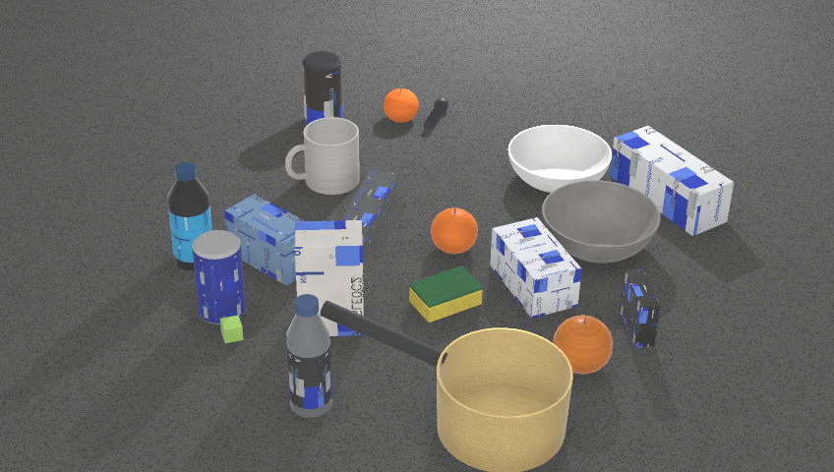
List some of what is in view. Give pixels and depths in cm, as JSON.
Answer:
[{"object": "bowl", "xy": [600, 219], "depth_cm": 211.9}]

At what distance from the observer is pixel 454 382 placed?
1.783 meters

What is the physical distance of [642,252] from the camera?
207.1 centimetres

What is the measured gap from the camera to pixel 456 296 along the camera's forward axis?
6.314 feet

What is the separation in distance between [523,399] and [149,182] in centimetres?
77.1

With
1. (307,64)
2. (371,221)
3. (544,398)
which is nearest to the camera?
(544,398)

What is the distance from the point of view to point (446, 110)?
2398 millimetres

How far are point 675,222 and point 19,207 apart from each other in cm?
103.0

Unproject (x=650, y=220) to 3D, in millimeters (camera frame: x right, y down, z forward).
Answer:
(354, -23, 2066)

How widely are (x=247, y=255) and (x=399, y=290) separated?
23.5cm

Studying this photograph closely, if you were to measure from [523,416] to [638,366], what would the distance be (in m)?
0.284

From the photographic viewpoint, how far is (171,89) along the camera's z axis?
245.7 cm

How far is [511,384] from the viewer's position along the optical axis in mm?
1816

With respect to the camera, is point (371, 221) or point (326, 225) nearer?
point (326, 225)

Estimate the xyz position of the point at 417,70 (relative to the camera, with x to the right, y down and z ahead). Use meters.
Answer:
(0.001, -0.307, 2.528)

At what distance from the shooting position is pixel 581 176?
2232mm

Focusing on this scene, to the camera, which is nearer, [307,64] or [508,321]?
[508,321]

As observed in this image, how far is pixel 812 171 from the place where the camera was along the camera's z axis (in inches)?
89.03
